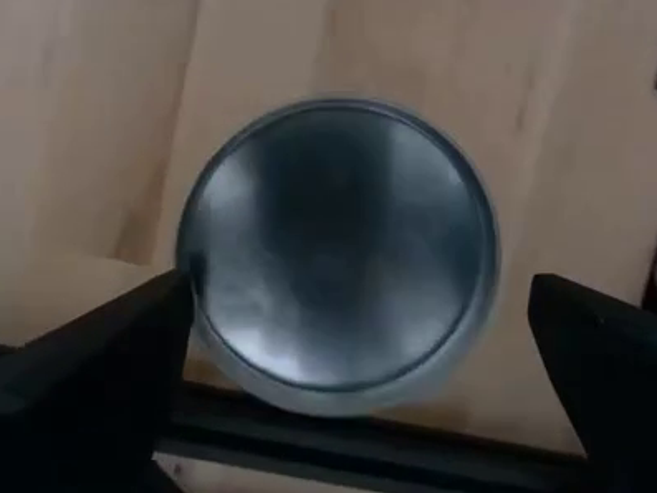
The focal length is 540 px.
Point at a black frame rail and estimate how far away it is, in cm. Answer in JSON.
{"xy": [333, 459], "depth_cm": 20.6}
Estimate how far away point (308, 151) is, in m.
0.11
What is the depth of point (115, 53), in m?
0.20
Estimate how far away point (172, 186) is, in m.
0.21
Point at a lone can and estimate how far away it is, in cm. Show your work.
Location: (336, 248)
Opposite edges: (298, 102), (380, 409)
Size in the image = sqrt((380 - 298)^2 + (409 - 102)^2) = 318 px
Real size: about 6.8 cm
Depth = focal length * real size / size in the image = 540 * 6.8 / 318 = 11.5 cm
